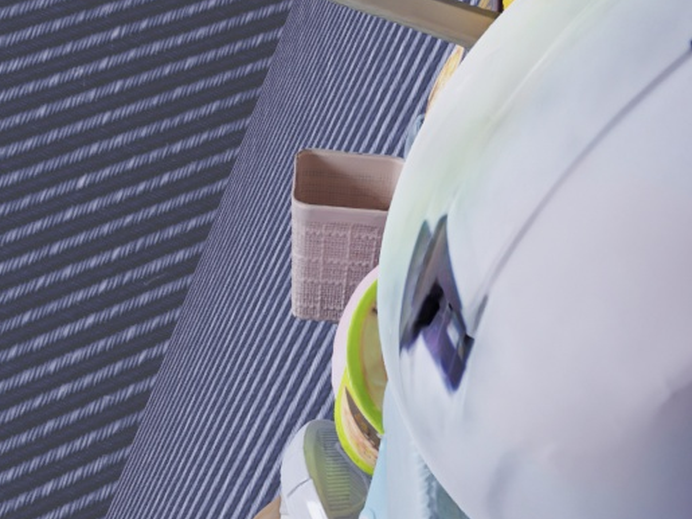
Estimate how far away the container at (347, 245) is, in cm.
96.3
